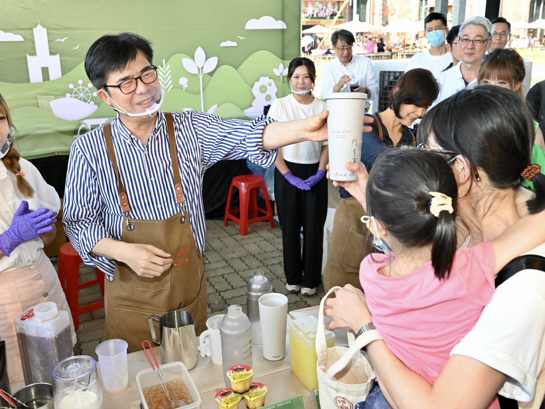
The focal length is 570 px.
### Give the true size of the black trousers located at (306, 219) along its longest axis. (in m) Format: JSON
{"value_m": 0.79}

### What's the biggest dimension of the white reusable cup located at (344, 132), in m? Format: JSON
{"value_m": 0.24}

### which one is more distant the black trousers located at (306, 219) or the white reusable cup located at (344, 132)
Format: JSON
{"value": "black trousers"}

